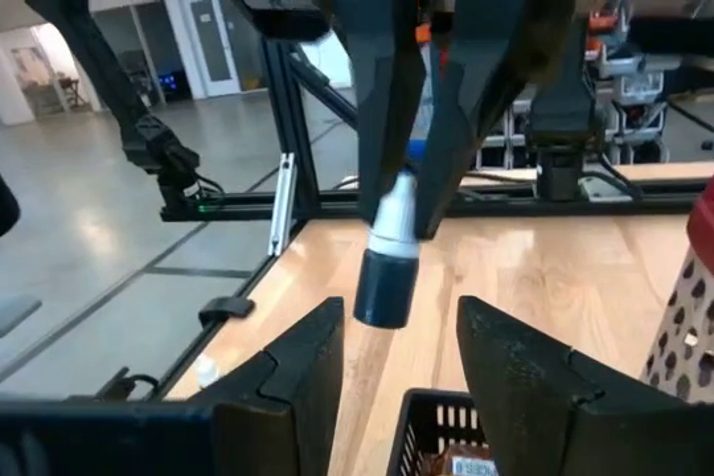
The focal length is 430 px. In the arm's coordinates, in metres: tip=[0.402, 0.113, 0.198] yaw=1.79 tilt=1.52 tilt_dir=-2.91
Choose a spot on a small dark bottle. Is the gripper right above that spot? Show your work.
Small dark bottle: pixel (382, 286)
Where the gripper would land: below the picture
Offset right in the picture ~ -0.004 m
Offset up in the picture ~ 0.025 m
Picture right, in the arm's axes = (cos(yaw), sin(yaw)) = (cos(1.79), sin(1.79)) = (-0.217, 0.976)
Picture up, in the arm's axes = (-sin(yaw), cos(yaw)) = (-0.976, -0.217)
Move = offset right * picture right + offset up * picture up = -0.004 * (-0.217, 0.976) + 0.025 * (-0.976, -0.217) = (-0.024, -0.009) m
Goal = tip + move = (0.402, 0.113) + (-0.024, -0.009) = (0.378, 0.104) m
Distance to move = sqrt((-0.024)**2 + (-0.009)**2) = 0.026 m
Lined up (within 0.02 m)? 0.026 >= 0.02, so no
